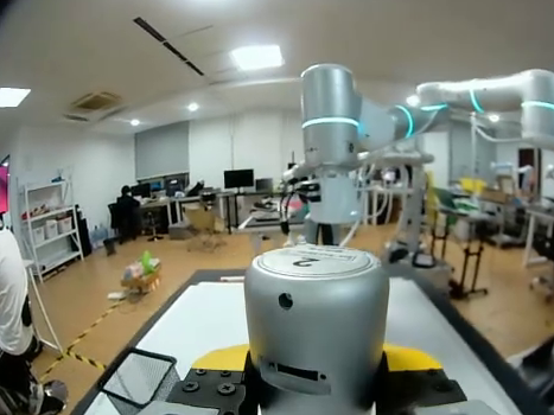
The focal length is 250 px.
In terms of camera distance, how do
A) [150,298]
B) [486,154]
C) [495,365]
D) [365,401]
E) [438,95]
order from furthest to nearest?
1. [486,154]
2. [150,298]
3. [438,95]
4. [495,365]
5. [365,401]

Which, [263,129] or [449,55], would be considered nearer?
[449,55]

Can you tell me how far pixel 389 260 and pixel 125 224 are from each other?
16.894 feet

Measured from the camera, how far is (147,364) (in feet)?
0.702

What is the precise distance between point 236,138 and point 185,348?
203.29 inches

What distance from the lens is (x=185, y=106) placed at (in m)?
4.403

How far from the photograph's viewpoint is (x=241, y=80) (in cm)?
359.6

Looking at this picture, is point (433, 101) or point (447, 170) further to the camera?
point (447, 170)

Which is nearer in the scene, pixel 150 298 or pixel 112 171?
pixel 150 298

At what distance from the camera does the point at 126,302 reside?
2.077 meters

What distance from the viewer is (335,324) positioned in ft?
0.206

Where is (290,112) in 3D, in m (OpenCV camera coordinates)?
(0.213, -2.018, 5.043)

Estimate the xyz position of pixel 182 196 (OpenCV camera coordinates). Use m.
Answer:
(-2.026, -0.278, 5.094)

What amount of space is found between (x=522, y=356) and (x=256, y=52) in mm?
3588

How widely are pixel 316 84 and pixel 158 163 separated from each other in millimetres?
5825

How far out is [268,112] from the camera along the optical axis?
505.8 cm

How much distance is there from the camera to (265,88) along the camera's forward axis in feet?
12.745

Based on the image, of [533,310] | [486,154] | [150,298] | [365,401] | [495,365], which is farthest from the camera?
[486,154]

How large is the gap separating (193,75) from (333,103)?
357.7 cm

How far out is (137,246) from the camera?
4.231 m

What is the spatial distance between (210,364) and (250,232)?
4.648 ft

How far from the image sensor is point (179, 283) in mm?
2513

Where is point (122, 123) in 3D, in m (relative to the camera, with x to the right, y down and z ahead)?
(-3.365, -1.860, 4.460)
